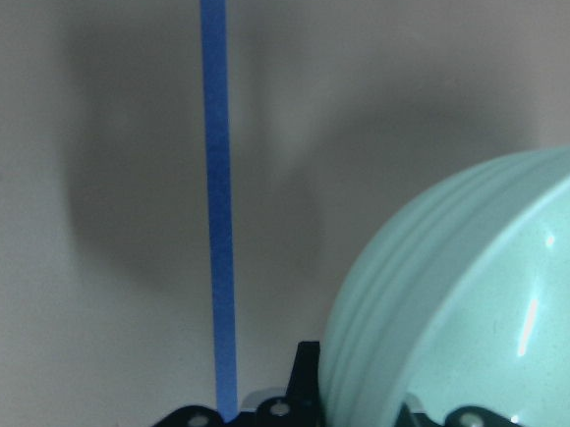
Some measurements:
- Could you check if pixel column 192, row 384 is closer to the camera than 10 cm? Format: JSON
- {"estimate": false}
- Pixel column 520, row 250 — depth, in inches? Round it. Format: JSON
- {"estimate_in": 7}
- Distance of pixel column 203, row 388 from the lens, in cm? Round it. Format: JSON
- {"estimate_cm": 22}
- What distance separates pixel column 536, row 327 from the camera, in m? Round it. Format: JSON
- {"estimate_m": 0.18}
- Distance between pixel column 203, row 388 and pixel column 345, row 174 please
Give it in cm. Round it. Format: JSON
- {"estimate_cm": 12}
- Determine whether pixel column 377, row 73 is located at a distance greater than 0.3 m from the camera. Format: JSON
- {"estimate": false}
